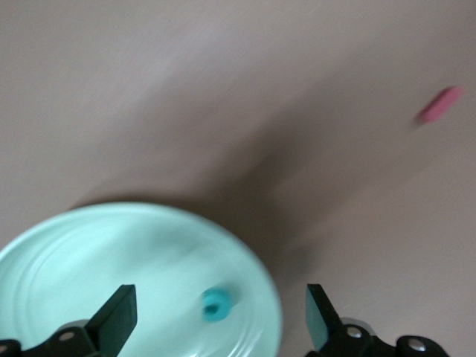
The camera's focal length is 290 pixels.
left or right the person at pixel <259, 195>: can't see any person
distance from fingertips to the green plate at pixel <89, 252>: 9 cm
